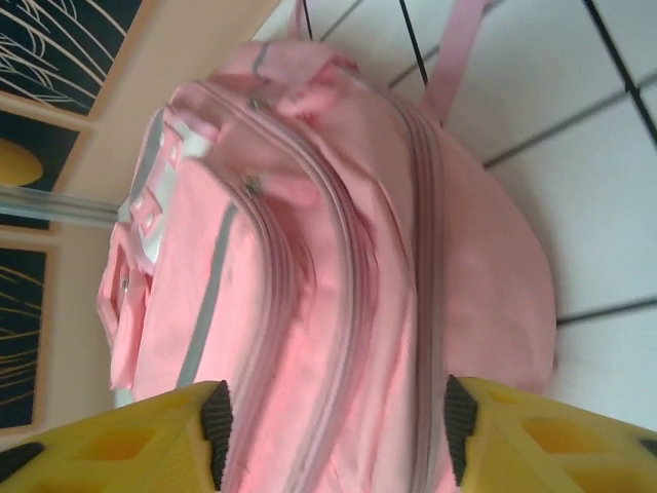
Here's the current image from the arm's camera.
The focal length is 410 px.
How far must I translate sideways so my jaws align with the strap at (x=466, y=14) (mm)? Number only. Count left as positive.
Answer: -91
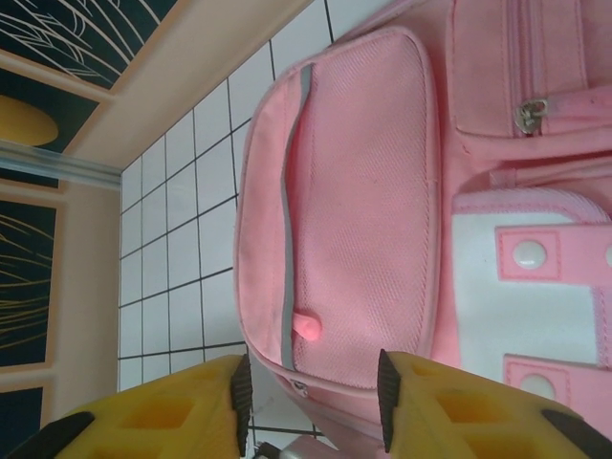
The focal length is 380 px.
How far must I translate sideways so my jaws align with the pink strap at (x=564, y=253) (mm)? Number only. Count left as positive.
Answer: -104
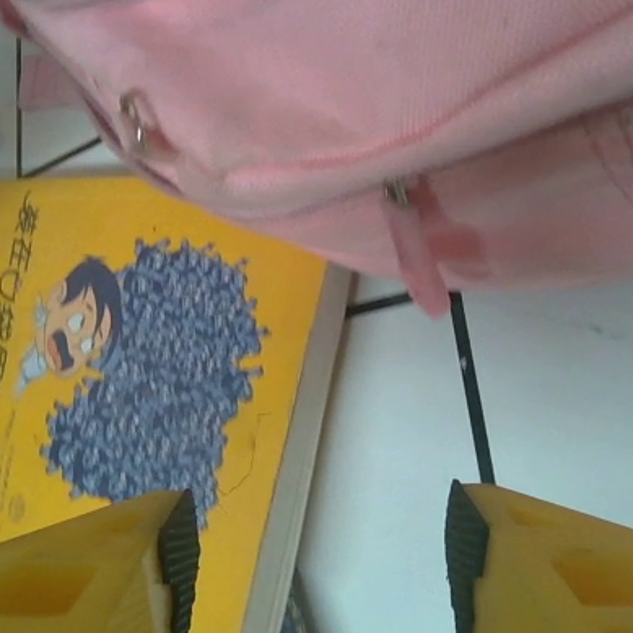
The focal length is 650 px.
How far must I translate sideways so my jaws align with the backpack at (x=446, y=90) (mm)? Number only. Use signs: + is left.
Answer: -18
